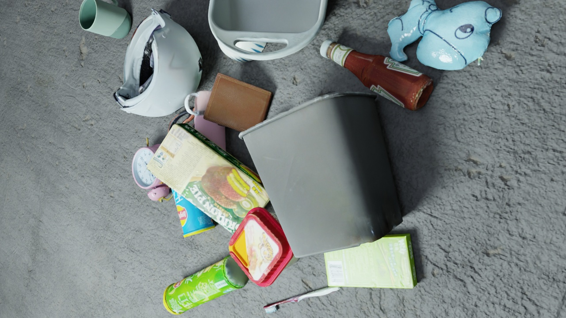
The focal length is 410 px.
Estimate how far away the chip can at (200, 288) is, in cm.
88.6
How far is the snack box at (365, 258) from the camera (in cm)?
70.0
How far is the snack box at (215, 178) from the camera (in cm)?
81.1
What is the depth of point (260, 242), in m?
0.693
